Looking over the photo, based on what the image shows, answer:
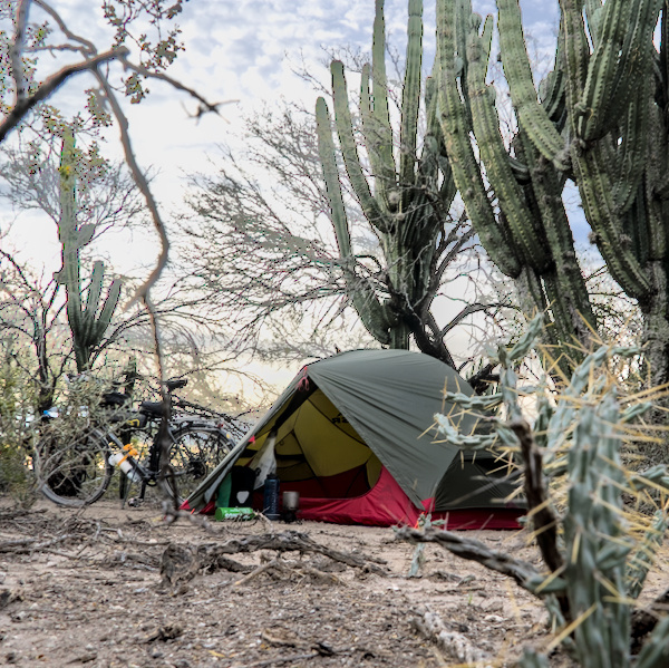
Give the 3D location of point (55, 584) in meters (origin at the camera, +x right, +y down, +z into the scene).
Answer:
(-1.44, 1.30, 3.48)

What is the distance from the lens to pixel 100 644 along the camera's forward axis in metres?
2.62

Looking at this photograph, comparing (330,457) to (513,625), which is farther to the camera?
(330,457)

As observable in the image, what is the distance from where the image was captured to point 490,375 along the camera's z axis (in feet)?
34.3

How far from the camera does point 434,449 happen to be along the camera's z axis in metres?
6.58

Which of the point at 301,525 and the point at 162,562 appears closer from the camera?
the point at 162,562

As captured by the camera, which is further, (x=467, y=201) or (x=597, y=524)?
(x=467, y=201)

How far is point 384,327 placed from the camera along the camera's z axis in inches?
432

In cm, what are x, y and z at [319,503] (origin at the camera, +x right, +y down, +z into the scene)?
(-16, 182, 722)

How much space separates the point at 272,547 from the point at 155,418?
4.48 metres

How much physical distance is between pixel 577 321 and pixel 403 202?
3.70 m

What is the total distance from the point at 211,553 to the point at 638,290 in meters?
5.53

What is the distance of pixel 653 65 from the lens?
7570mm

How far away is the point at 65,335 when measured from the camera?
1462 cm

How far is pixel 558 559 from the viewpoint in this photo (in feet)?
4.50

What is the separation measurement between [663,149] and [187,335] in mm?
7203

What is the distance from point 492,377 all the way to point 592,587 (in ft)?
31.1

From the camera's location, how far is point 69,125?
3.91 metres

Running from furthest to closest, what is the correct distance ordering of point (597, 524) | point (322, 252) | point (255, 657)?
1. point (322, 252)
2. point (255, 657)
3. point (597, 524)

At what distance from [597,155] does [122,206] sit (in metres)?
8.36

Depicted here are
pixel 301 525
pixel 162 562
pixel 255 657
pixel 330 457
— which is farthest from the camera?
pixel 330 457

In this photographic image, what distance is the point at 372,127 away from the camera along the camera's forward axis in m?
10.6

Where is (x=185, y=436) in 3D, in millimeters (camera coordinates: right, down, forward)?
(-1749, 1206, 7914)
